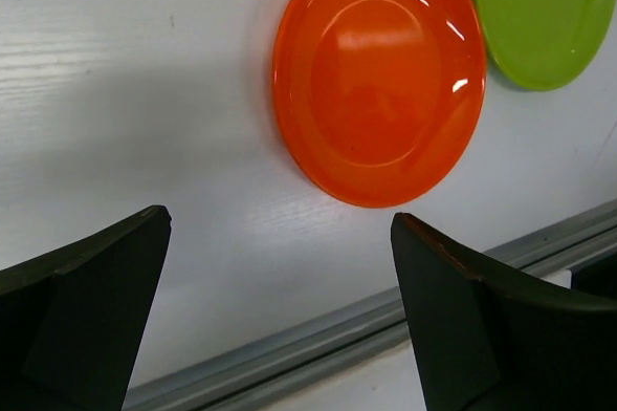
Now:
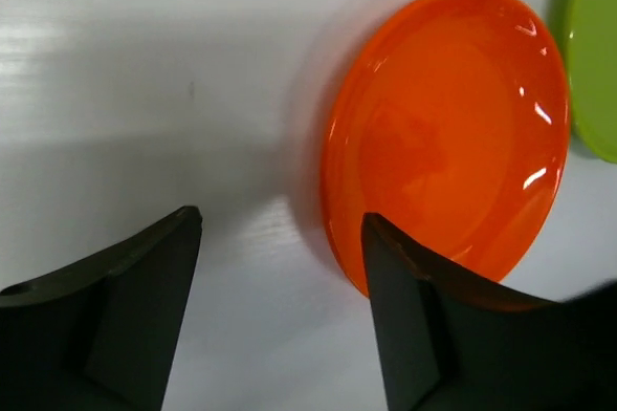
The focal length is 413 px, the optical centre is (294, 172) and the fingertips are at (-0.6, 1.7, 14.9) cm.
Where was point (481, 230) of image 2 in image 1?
[420, 130]
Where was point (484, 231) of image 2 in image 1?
[423, 131]
